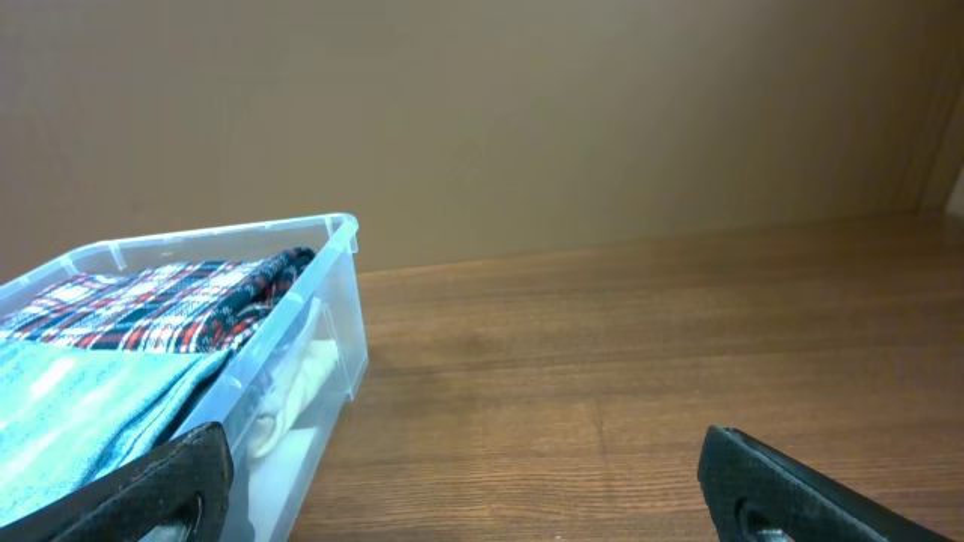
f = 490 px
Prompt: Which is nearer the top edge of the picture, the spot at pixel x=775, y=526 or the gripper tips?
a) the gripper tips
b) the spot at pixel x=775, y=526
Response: a

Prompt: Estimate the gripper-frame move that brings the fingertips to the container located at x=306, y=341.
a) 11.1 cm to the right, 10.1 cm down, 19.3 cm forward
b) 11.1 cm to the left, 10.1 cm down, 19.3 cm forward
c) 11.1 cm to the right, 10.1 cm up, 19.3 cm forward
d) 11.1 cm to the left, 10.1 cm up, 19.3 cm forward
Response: b

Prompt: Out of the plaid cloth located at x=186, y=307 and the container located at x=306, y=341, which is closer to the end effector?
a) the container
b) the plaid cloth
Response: a

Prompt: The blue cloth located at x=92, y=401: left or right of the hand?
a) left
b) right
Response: a

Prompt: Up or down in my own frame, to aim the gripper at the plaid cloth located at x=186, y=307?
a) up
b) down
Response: b

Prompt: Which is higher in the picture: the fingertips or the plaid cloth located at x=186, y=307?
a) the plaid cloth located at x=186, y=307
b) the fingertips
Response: a

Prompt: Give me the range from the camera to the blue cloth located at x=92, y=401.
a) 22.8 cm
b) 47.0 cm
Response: a

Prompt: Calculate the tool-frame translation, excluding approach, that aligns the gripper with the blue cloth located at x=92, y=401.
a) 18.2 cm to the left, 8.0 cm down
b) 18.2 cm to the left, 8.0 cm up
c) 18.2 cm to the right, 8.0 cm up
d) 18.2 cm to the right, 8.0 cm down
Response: a

